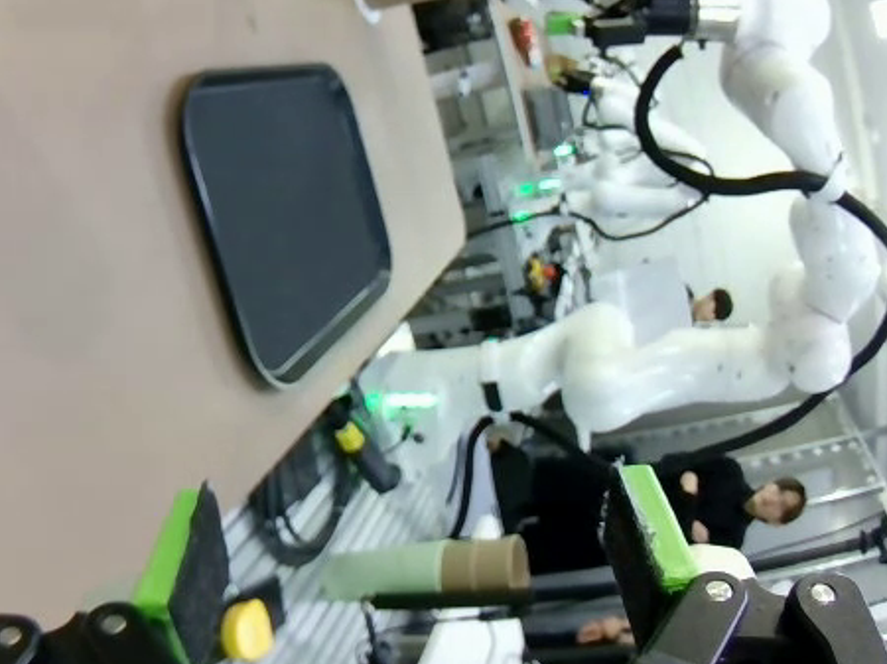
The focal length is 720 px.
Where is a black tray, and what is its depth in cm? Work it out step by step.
Pixel: (272, 144)
Edges: (250, 69), (329, 346)
Size in pixels = sqrt((329 - 250)^2 + (346 - 69)^2) = 288 px
Physical size ≈ 26.0 cm
Depth = focal length * physical size / size in pixels = 720 * 26.0 / 288 = 65.0 cm
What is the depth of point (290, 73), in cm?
68.3
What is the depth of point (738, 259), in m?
4.498
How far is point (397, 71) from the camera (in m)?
1.025
